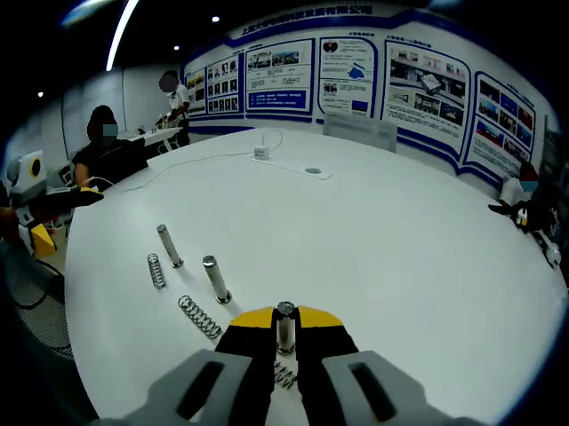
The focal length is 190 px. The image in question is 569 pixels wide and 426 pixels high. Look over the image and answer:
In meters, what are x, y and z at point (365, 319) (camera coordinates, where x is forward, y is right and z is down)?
(0.155, 0.077, 0.098)

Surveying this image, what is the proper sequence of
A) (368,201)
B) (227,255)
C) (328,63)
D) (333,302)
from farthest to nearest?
1. (328,63)
2. (368,201)
3. (227,255)
4. (333,302)

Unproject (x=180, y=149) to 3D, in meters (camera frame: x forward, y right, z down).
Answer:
(0.716, -0.499, -0.325)

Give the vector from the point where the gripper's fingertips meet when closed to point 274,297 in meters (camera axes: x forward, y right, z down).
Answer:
(0.052, -0.018, 0.017)

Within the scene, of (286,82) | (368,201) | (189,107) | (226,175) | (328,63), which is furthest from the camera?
(189,107)

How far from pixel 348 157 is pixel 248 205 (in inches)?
17.45

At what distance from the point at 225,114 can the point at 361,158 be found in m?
3.136

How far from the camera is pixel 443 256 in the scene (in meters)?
0.219

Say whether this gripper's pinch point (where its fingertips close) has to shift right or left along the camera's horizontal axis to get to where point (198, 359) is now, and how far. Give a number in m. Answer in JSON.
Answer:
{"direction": "left", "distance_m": 0.036}

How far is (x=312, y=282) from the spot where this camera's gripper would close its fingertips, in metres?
0.073

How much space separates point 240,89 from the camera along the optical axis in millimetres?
2389

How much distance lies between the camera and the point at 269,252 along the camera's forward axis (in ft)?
0.756

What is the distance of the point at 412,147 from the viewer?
5.069 ft

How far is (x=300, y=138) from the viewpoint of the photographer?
85.1 centimetres

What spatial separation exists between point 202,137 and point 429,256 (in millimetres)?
4441

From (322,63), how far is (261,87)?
987 millimetres

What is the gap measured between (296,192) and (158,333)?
0.327m

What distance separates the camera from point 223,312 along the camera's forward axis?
0.519 ft

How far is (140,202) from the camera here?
325mm

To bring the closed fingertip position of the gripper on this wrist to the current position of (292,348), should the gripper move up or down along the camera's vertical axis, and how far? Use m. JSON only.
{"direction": "down", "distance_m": 0.045}

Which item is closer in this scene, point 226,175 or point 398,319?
point 398,319

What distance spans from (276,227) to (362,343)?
19.1 centimetres

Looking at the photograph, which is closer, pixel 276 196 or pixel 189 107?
pixel 276 196

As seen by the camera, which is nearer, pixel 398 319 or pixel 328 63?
pixel 398 319

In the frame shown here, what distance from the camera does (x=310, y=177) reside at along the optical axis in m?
0.436

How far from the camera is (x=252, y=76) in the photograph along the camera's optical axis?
2153mm

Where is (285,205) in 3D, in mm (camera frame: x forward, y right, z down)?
(324, -4, -25)
